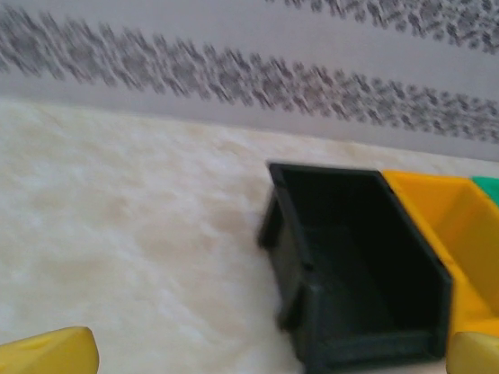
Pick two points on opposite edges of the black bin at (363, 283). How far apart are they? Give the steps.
Real size ≈ 13.3 cm
Opposite edges: (275, 273), (433, 250)
Size in the image = √((433 - 275)² + (273 - 250)²) = 160 px
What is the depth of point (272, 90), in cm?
49.0
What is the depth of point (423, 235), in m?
0.297
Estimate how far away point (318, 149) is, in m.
0.526
